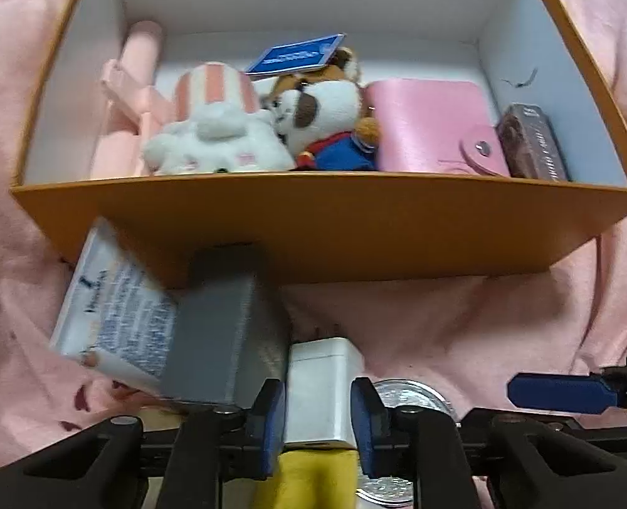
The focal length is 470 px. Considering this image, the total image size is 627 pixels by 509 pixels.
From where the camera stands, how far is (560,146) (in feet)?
0.90

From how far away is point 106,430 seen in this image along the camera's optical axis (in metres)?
0.09

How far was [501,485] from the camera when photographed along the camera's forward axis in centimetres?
8.2

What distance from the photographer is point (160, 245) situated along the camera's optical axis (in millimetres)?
209

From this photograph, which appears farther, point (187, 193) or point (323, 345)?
point (323, 345)

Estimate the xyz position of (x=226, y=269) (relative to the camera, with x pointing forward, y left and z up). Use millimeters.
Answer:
(205, 38, -7)

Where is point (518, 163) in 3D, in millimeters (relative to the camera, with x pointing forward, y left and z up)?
(278, -131, 59)

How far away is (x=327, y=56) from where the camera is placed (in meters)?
0.26

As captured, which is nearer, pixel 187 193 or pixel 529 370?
pixel 187 193

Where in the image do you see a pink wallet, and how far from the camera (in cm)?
(431, 124), 26.0 cm

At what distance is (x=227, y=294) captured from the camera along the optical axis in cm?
19.7

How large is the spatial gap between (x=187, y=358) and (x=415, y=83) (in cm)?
20.3

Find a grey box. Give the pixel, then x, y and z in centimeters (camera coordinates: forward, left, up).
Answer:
(218, 343), at (18.5, 3.9, -3.6)

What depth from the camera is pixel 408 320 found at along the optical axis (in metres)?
0.27

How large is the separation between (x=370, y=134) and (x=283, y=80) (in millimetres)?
66

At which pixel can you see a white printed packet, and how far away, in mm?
(111, 318), 176 mm

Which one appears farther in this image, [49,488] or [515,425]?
[515,425]

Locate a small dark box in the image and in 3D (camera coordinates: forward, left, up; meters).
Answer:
(535, 143), at (0.268, -0.139, 0.072)

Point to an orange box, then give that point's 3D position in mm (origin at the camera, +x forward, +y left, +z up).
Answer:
[331, 230], at (210, -8, 11)

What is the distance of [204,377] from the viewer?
18.0 cm

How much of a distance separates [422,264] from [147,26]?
0.874ft

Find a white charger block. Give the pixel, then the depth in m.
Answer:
(321, 393), 0.229 m

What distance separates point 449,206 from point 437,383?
116 millimetres
